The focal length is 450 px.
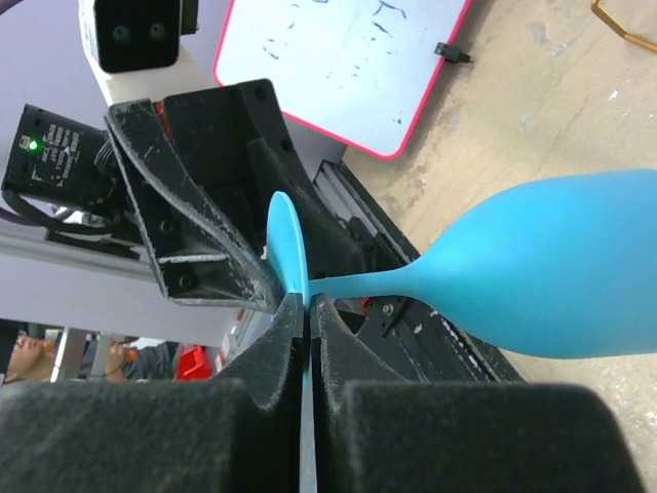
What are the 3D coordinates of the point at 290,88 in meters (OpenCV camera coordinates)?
(-0.053, -0.212, 0.603)

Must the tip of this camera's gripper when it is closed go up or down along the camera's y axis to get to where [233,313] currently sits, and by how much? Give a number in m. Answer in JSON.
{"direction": "down", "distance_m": 0.143}

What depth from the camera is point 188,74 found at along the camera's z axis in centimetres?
24.3

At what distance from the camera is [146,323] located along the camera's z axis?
102.9 centimetres

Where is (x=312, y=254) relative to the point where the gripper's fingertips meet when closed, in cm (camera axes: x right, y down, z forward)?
(-0.1, -1.4, 6.5)

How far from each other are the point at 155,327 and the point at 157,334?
4.0 centimetres

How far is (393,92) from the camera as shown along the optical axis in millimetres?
565

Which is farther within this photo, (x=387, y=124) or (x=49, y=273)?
(x=49, y=273)

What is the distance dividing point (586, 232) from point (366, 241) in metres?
0.469

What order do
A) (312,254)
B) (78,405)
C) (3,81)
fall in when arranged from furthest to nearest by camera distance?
1. (3,81)
2. (312,254)
3. (78,405)

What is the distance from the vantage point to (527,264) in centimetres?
16.0

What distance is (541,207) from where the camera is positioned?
0.167 meters

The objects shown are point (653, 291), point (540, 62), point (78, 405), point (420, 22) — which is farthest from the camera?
point (420, 22)

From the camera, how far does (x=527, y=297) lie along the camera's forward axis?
0.527 ft

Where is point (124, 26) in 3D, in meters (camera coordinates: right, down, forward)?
(-0.097, -0.105, 0.209)

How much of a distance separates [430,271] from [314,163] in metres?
0.681

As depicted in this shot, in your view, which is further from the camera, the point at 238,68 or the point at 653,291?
the point at 238,68

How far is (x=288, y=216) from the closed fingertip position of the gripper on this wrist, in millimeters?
31

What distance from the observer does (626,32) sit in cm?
36.9

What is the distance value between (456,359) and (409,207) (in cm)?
21.0

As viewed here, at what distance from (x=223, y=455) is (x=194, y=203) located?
175mm

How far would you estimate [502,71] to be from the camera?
1.584ft

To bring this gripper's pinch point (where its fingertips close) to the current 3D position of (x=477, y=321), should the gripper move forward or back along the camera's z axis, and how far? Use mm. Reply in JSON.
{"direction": "forward", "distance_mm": 22}

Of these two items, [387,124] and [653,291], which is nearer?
[653,291]

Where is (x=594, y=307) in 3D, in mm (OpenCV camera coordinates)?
(93, 21, 158)

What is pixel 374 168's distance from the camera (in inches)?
26.57

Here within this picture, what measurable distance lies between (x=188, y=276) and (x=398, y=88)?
1.405 ft
